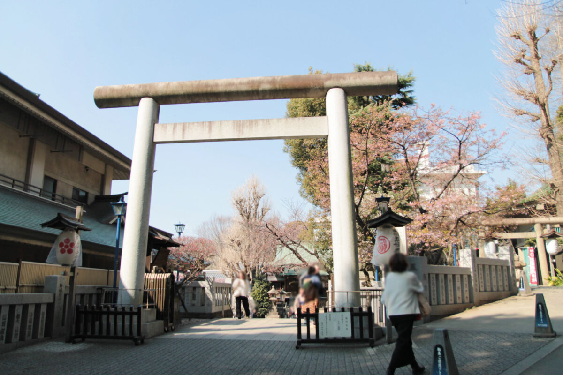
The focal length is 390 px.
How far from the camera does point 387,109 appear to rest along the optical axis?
2147 centimetres

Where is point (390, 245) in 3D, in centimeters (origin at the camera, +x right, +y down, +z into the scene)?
(244, 131, 870)

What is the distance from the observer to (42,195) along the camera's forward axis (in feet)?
55.1

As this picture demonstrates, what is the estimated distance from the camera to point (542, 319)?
7.95 meters

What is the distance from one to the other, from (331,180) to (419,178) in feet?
36.3

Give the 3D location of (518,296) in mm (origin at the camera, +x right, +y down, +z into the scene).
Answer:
(9189, 4235, 15094)

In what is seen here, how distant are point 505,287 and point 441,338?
40.2 ft

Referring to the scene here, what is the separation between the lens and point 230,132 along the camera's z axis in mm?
10312

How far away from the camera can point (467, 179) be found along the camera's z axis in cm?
1950

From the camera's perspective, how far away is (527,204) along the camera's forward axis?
26.0 meters

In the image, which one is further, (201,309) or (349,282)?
(201,309)

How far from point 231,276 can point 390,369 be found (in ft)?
88.0

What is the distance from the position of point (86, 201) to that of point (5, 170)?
5.57m

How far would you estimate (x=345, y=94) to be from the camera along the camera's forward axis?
10.4 metres

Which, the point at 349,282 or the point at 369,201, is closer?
the point at 349,282

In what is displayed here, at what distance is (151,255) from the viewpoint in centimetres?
1938

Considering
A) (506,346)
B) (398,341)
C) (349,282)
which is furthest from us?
(349,282)

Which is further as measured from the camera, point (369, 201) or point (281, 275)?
point (281, 275)

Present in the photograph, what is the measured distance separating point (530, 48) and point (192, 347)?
20343mm

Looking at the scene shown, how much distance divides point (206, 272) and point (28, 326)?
32.0 m

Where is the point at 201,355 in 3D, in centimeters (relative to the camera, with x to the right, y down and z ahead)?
(-157, 332, 767)

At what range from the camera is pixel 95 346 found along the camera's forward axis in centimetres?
869

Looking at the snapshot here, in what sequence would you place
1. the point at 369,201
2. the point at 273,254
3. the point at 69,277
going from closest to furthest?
1. the point at 69,277
2. the point at 369,201
3. the point at 273,254
